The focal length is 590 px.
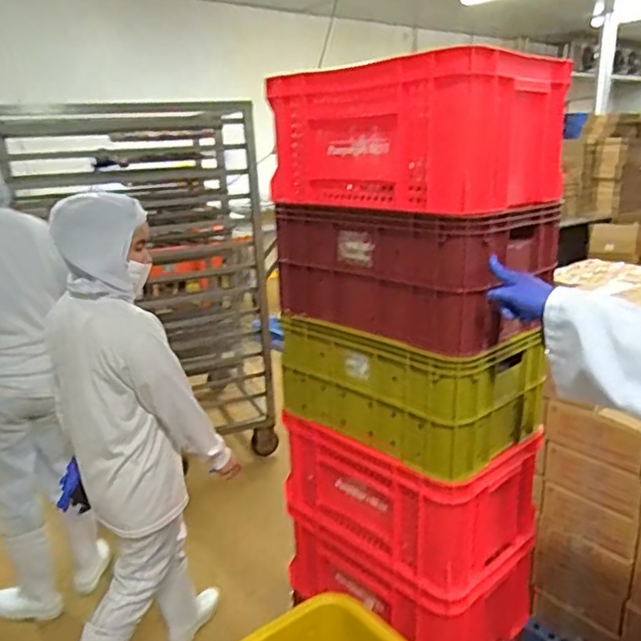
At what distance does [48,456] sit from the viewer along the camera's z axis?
192.8 cm

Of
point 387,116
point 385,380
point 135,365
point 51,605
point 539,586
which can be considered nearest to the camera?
point 387,116

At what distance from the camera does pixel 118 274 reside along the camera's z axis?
1.435 meters

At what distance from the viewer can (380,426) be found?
1188 mm

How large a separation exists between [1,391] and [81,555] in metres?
0.675

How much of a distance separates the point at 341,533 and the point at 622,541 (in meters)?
0.734

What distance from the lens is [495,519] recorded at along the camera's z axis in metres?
1.198

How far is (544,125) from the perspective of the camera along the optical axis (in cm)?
103.0

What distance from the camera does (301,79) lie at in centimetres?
117.5

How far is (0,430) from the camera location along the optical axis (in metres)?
1.868

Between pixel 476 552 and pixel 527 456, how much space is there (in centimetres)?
22.3

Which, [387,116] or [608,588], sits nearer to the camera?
[387,116]

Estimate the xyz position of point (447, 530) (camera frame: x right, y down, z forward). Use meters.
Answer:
(0.240, 0.397, 1.108)

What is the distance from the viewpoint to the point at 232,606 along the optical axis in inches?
84.93

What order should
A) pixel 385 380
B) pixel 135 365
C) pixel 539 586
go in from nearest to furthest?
pixel 385 380
pixel 135 365
pixel 539 586

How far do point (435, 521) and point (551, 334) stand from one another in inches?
18.16

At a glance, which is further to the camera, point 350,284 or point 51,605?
point 51,605

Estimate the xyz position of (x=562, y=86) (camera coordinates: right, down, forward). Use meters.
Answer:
(0.431, -0.416, 1.045)

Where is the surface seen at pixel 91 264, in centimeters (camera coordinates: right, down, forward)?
(-55.2, -13.6, 141.8)

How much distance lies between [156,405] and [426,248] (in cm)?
82.4

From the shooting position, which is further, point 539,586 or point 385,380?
point 539,586

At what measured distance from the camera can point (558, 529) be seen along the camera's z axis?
5.337ft

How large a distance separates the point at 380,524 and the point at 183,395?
0.598 m
